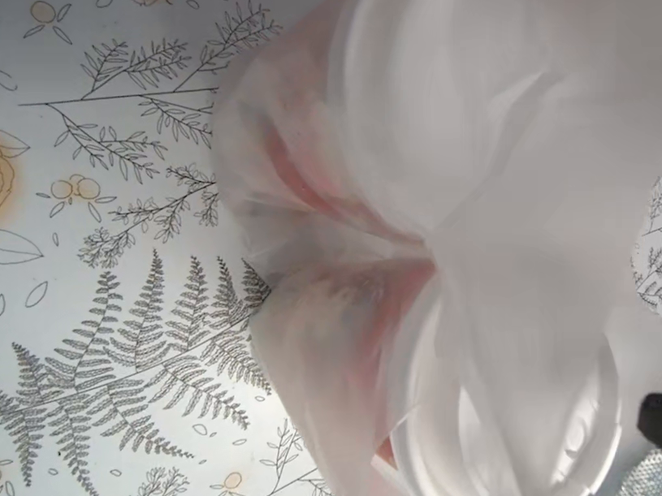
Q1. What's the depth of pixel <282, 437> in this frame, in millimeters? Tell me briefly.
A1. Pixel <282, 437> appears at a camera distance of 328 mm.

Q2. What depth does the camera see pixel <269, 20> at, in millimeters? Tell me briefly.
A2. Pixel <269, 20> is at a depth of 314 mm.

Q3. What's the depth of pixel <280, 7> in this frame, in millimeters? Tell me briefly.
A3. In camera coordinates, pixel <280, 7> has a depth of 316 mm.

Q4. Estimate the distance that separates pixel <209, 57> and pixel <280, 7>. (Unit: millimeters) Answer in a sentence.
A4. The real-world distance between pixel <209, 57> and pixel <280, 7> is approximately 49 mm.

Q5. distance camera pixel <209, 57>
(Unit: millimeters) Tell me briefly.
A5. The camera's distance to pixel <209, 57> comes out to 305 mm.

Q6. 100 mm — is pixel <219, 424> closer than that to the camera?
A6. No.

